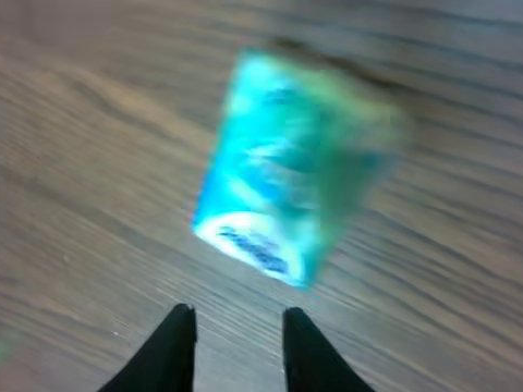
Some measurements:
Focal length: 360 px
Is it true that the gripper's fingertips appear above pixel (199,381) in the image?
Yes.
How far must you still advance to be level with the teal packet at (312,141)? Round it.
Estimated 1 in.
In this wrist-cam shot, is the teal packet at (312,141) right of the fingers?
Yes.
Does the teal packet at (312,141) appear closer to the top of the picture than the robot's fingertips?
Yes.
